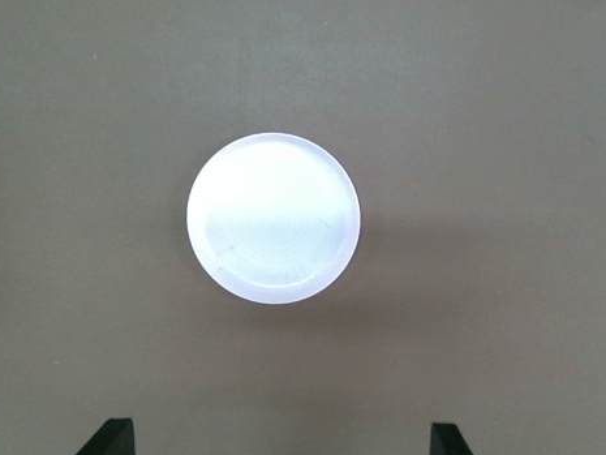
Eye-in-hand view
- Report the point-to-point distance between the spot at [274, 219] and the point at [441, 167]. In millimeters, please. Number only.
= 189
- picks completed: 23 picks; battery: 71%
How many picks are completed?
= 23 picks have been completed.
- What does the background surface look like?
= Plain, smooth, greyish brown
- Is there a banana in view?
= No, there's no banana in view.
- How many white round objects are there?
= Just one
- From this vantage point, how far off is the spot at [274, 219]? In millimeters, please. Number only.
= 553
